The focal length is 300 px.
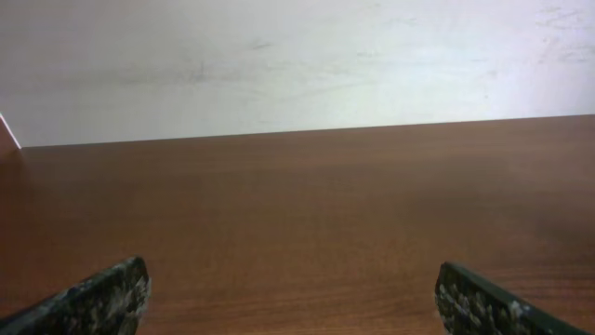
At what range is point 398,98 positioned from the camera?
23.84 inches

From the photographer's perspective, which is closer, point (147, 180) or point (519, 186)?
point (519, 186)

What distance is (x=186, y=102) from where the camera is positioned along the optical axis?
59.5 centimetres

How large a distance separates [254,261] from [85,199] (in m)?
0.30

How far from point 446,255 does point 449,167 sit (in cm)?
20.0

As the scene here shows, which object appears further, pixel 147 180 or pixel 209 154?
pixel 209 154

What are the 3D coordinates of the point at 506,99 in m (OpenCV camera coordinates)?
(0.426, -0.141, 0.613)

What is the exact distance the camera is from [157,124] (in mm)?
614

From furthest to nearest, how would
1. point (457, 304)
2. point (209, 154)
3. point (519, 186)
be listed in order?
point (209, 154) → point (519, 186) → point (457, 304)

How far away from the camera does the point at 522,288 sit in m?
0.28

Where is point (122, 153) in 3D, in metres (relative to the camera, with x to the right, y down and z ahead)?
(-0.339, -0.029, 0.577)

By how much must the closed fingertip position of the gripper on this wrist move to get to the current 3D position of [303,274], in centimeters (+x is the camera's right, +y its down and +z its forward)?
(0.6, 7.5, 21.3)

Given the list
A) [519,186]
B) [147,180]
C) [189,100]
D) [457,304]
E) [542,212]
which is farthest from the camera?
[189,100]

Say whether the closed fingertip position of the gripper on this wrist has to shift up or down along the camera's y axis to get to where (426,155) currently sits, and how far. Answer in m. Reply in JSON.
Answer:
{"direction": "up", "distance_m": 0.054}

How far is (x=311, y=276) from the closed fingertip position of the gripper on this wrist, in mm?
224

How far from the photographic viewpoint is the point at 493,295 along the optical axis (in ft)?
0.23

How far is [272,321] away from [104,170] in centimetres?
42.6

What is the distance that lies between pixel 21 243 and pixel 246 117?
15.46 inches

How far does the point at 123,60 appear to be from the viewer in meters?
0.55

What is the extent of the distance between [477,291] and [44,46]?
2.374 ft

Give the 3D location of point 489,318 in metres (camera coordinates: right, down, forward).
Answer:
(0.046, 0.036, 0.072)

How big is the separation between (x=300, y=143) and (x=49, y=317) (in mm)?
527

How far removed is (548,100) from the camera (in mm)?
617

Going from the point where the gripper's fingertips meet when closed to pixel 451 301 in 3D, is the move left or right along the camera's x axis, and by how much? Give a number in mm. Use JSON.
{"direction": "right", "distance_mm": 46}

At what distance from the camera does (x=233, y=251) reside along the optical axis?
13.40 inches

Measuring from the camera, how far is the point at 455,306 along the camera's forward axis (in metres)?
0.09

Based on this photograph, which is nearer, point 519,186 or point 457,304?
point 457,304
